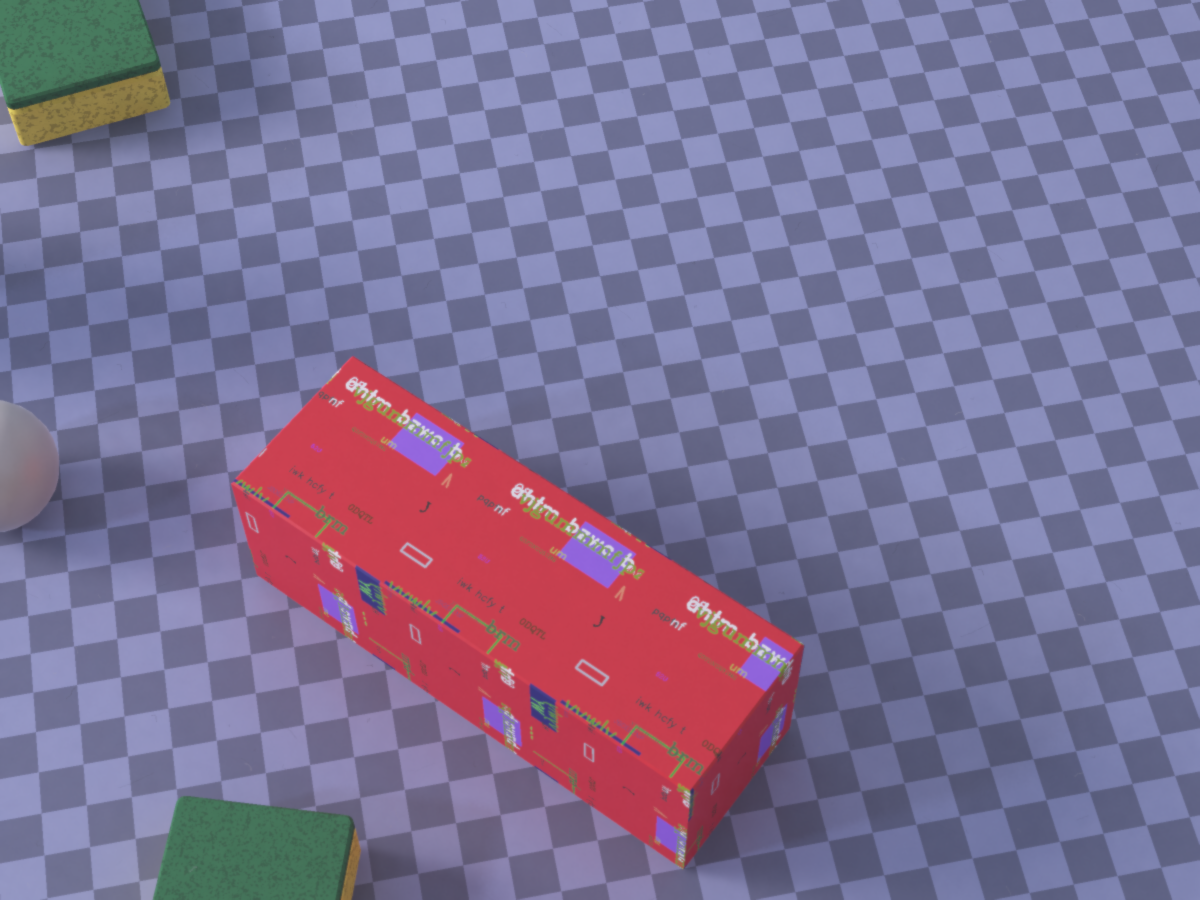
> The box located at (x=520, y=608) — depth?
28.3 inches from the camera.
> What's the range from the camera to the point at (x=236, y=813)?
Looks like 28.5 inches.
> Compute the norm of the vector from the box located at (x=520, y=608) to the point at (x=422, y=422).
That's roughly 3.2 inches.
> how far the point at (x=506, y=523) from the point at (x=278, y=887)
Approximately 5.5 inches.
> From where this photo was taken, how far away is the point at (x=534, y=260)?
Roughly 34.5 inches.
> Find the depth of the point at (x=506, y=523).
Looks like 29.0 inches.
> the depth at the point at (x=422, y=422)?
Close to 29.8 inches.
